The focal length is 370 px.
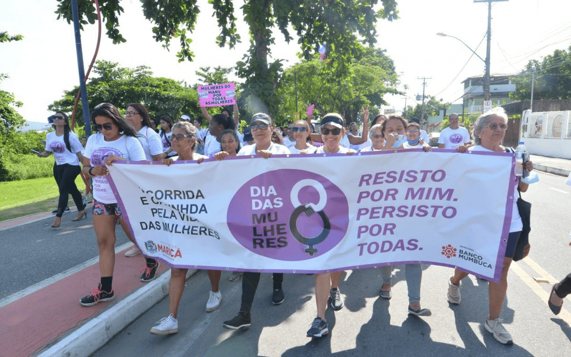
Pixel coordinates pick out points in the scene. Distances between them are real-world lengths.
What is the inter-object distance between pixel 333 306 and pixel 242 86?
5747mm

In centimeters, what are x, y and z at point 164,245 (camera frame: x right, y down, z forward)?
(-112, 62, 342)

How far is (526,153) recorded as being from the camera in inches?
117

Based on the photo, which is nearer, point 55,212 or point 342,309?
point 342,309

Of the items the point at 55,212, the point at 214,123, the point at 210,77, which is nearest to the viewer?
the point at 214,123

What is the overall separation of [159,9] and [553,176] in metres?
14.8

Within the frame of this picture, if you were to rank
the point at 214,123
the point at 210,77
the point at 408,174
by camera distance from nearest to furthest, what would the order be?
the point at 408,174, the point at 214,123, the point at 210,77

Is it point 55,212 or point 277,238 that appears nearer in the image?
point 277,238

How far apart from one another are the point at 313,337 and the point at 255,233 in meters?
0.97

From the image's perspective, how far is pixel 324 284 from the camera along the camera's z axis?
10.3 feet

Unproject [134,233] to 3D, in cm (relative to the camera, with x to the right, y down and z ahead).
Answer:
(-143, 52, 352)

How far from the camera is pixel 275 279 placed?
385 centimetres

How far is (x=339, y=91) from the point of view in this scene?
24734 mm

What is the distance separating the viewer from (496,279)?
9.75 feet

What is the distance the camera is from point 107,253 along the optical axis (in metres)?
3.58

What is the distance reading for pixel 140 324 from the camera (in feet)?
11.3

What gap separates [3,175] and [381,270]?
2314 centimetres

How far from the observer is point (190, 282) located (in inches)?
178

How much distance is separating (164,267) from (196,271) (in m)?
0.41

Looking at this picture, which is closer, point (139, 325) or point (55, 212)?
point (139, 325)

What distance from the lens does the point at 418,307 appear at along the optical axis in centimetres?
335

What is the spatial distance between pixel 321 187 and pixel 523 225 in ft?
5.45

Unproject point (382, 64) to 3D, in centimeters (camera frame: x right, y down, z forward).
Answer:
(1108, -1298, 4247)
